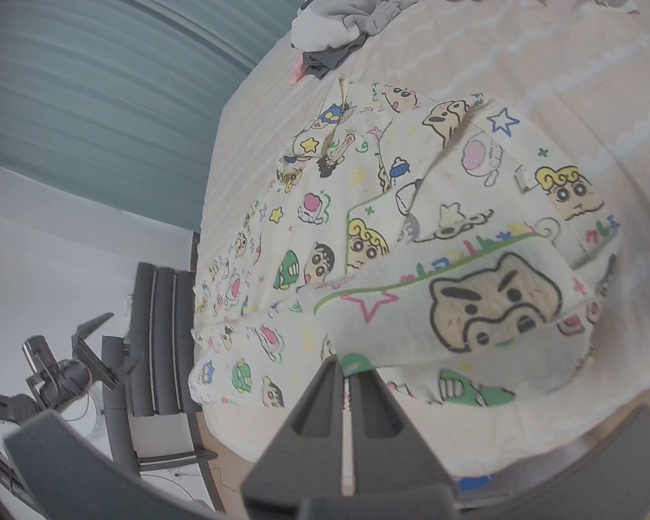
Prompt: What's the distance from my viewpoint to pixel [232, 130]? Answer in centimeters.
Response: In this image, the depth of pixel [232, 130] is roughly 64.2 cm.

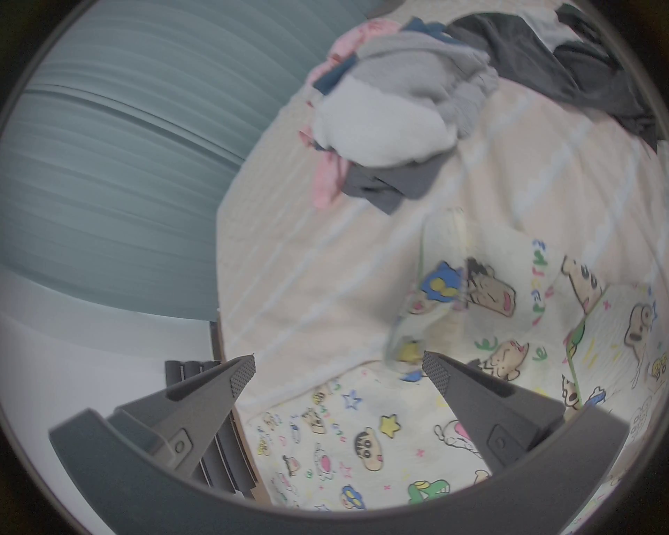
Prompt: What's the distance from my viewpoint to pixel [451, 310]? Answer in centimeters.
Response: In this image, the depth of pixel [451, 310] is roughly 12.5 cm.

